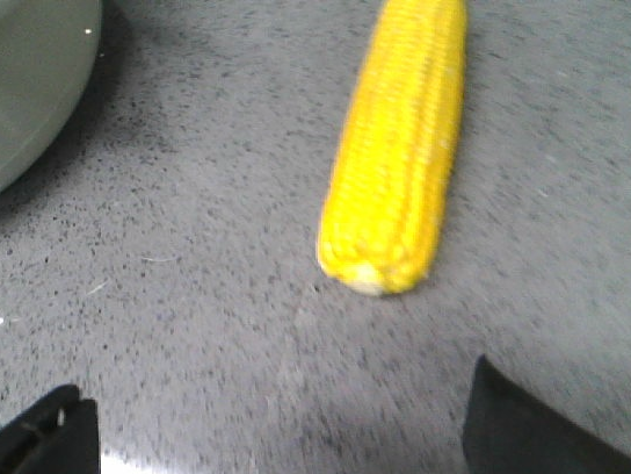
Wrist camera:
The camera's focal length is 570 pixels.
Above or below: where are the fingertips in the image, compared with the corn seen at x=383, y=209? Below.
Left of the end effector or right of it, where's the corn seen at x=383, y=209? right
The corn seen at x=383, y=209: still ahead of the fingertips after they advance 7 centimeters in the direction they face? Yes.
